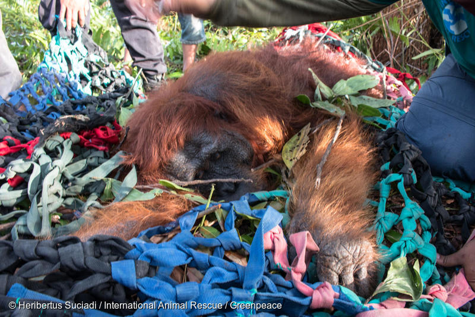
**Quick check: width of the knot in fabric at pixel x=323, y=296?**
0.046 m

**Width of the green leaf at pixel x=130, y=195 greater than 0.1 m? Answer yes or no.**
no

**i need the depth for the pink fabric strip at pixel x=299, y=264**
0.839 m

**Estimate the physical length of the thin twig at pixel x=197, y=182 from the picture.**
0.251 m

